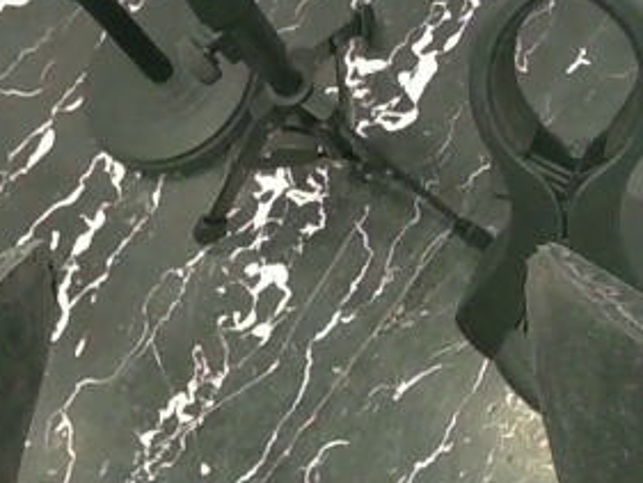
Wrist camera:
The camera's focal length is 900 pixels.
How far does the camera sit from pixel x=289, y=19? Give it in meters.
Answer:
approximately 0.529 m
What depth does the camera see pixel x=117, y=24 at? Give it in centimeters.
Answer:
approximately 46.2 cm
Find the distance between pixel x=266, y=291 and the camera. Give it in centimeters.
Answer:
approximately 48.2 cm
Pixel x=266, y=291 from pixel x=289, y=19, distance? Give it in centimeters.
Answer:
approximately 16.6 cm
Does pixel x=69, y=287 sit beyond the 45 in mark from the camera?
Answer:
no
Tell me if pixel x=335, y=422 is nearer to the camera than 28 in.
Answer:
yes
